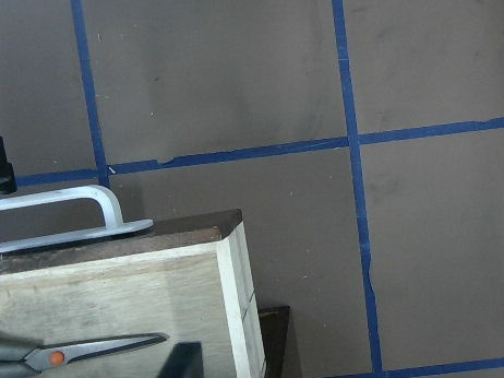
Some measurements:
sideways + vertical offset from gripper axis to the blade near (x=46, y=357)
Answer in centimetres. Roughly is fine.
left: 21 centimetres and down: 10 centimetres
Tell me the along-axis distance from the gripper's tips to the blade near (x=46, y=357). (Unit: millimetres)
196 millimetres
